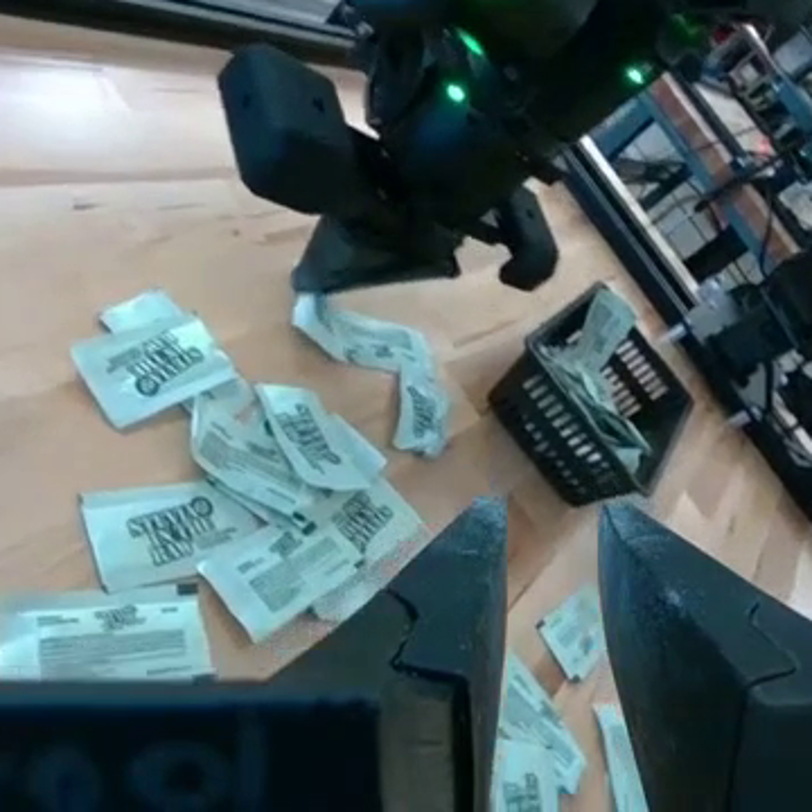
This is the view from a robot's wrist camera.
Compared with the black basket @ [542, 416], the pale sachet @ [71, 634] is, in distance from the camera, closer.
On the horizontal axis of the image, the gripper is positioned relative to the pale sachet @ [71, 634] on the right.
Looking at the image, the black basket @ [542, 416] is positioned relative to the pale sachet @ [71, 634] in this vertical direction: up.
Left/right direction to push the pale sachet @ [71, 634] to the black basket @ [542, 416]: right.
